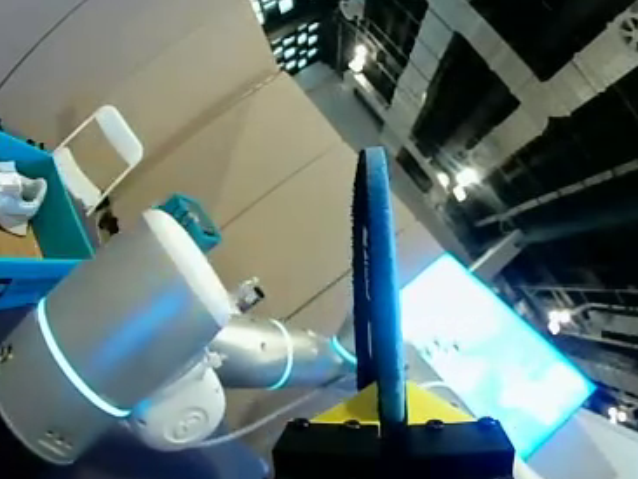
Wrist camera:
Between point 584,175 and point 131,218, the nearer to the camera turns out to be point 131,218.
Of point 577,60 and point 424,21, the one nearer the lens is point 577,60.
In this photo, of point 227,30 and point 635,293, the one closer to the camera is point 227,30.
Measured from the camera, point 628,364 is 5.16 m away.
Measured point to point, point 577,60 and point 584,175 are 1.80 m apart.
